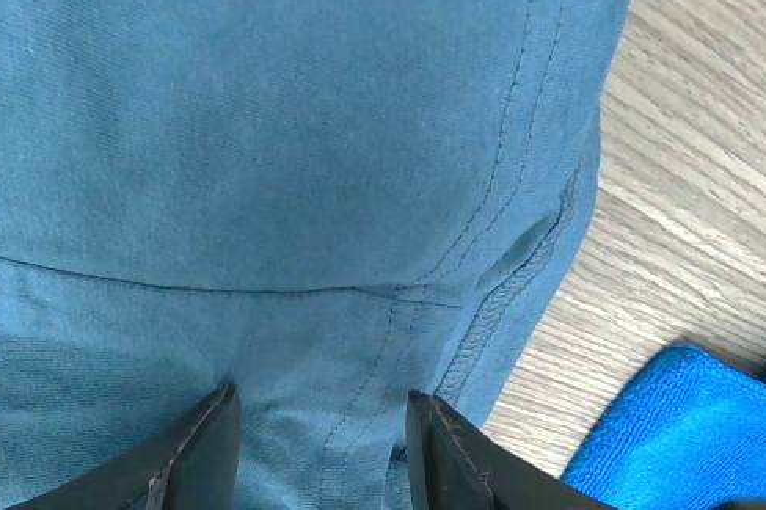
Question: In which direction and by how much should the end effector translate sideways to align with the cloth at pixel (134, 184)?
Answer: 1.3 inches left.

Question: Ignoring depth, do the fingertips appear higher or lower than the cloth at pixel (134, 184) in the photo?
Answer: Lower.

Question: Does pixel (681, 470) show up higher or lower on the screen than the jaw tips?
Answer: Lower.

